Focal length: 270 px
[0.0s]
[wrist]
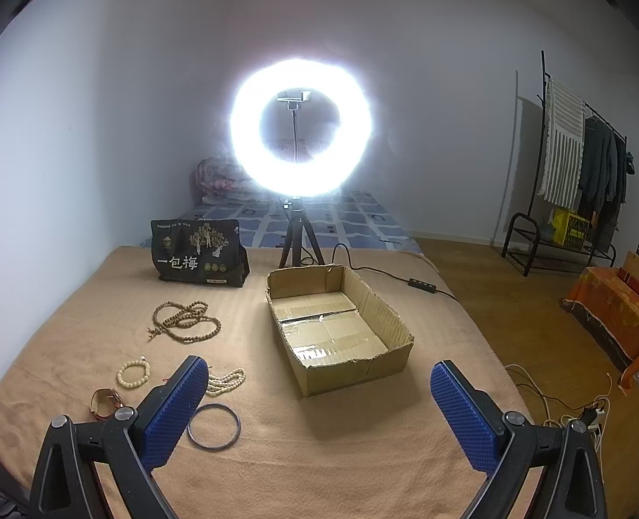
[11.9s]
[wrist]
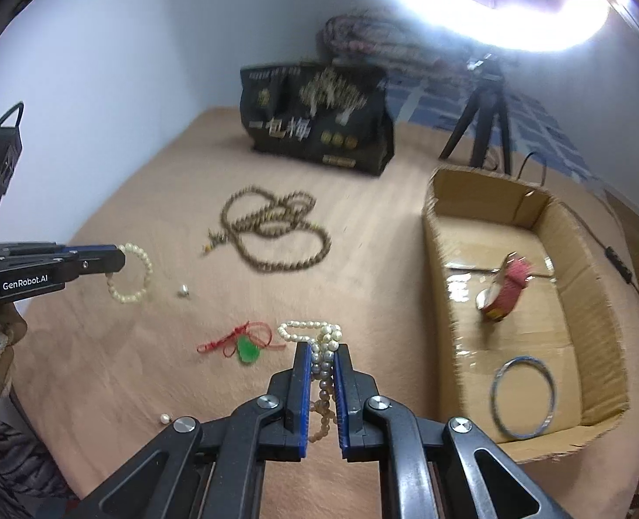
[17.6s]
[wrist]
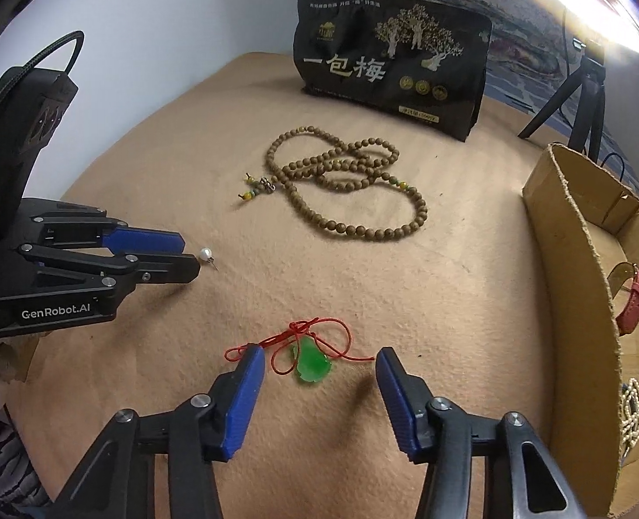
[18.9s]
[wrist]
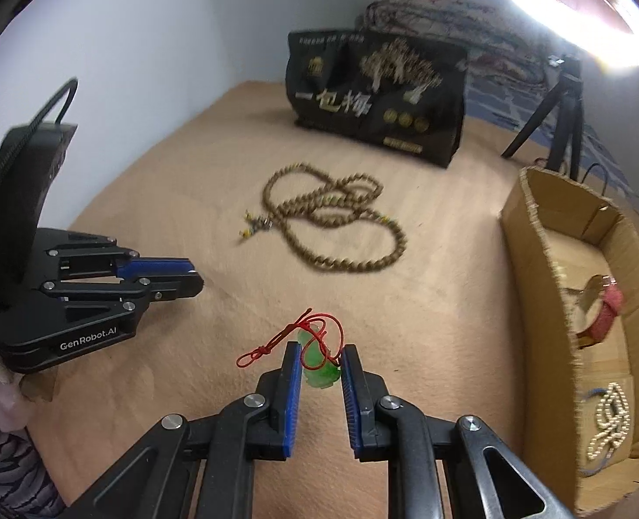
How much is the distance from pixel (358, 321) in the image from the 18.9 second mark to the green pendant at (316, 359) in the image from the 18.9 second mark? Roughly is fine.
It's about 59mm.

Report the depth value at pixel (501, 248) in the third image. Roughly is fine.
It's about 163mm away.

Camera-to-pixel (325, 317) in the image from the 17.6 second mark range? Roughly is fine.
Around 145mm.

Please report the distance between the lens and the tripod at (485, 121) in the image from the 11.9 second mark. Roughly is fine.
Roughly 241mm from the viewpoint.

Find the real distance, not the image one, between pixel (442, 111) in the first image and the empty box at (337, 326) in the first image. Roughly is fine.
I get 1805mm.

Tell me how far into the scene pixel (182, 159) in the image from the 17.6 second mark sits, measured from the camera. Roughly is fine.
Pixel (182, 159) in the image from the 17.6 second mark sits about 253mm away.

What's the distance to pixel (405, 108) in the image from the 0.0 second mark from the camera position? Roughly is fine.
Estimated at 1547mm.

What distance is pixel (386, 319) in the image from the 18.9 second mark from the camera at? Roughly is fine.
Roughly 173mm from the viewpoint.

